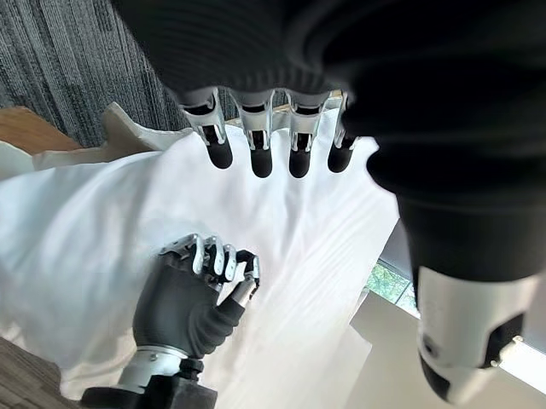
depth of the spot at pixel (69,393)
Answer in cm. 27.9 cm
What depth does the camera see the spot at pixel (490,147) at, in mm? 47 mm
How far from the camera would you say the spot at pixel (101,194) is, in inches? 11.1 in
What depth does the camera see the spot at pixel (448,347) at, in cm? 7.0 cm
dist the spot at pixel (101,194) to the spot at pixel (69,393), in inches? 8.3 in
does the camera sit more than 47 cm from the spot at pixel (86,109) yes
